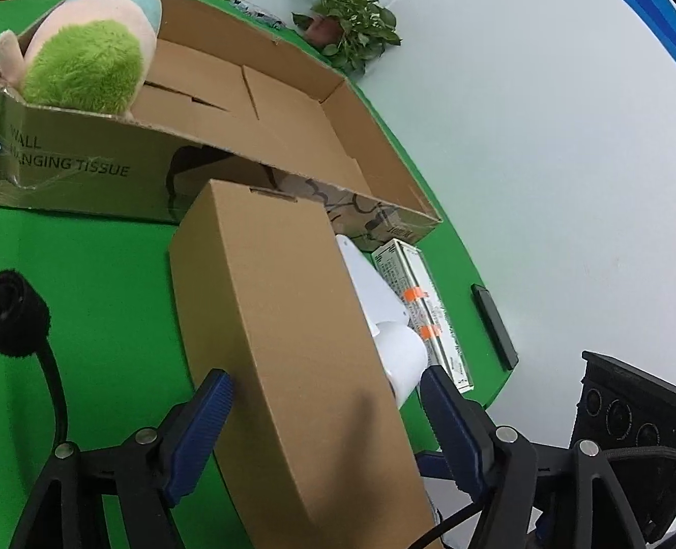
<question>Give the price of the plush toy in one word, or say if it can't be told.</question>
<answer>unknown</answer>
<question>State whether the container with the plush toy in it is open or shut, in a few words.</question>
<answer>open at the top</answer>
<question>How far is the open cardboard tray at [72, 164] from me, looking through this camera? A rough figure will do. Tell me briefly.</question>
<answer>Estimated at 4 inches.</answer>
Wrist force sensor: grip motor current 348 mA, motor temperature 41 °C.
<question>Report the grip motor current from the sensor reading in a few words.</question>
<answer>348 mA</answer>
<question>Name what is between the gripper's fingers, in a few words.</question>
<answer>a long brown cardboard box</answer>
